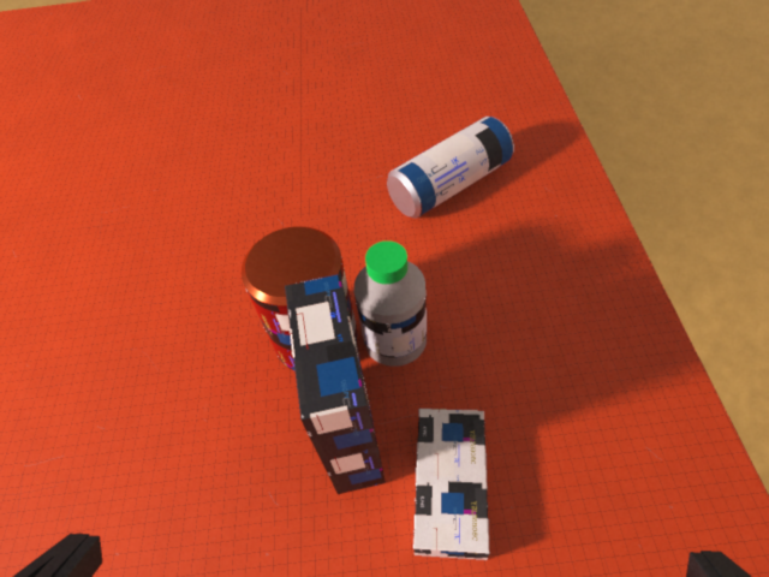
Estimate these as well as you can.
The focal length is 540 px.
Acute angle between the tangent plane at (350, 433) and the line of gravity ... 0°
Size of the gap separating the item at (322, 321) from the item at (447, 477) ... 2.3 centimeters
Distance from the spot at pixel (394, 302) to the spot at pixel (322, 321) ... 8.3 centimeters
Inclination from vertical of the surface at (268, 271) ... 90°
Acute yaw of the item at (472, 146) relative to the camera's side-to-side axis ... 37°
